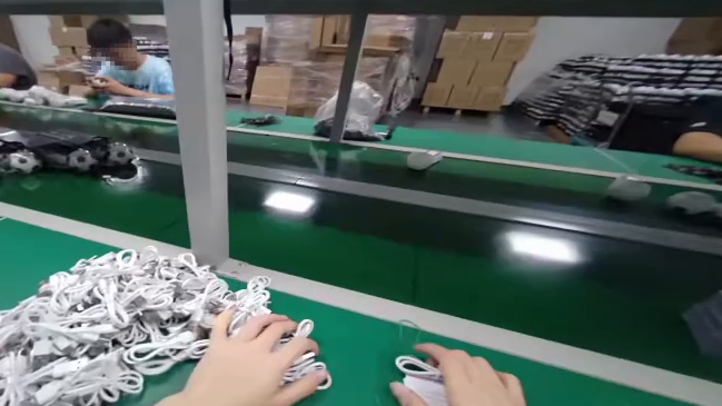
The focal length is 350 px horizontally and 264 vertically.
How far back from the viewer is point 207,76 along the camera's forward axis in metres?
0.29

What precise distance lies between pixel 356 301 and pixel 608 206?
2.487 ft

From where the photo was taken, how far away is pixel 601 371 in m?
0.42

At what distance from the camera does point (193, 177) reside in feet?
1.18

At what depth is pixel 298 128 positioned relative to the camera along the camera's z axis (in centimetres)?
132.3

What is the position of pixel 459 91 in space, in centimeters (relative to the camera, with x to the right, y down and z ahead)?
(123.4, -197.8, 524.2)

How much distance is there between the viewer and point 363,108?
1.07 m

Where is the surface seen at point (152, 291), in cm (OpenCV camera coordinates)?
(-22.4, 13.0, 33.6)

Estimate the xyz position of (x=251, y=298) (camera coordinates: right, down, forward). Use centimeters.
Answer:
(-12.2, 14.5, 37.8)

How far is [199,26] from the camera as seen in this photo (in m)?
0.27

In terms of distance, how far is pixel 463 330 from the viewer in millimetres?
439

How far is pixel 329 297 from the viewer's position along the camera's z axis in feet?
1.46

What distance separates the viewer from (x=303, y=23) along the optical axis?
3.82 metres
